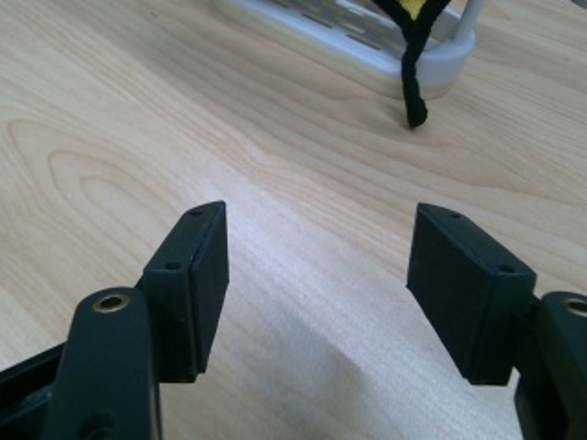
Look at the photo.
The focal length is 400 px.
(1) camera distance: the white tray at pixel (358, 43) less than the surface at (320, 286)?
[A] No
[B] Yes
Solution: [A]
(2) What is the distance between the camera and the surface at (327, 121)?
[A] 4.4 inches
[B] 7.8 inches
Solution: [B]
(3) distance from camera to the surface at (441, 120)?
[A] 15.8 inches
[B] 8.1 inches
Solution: [B]
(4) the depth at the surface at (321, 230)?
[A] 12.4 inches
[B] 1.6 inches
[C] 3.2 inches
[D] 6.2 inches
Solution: [D]
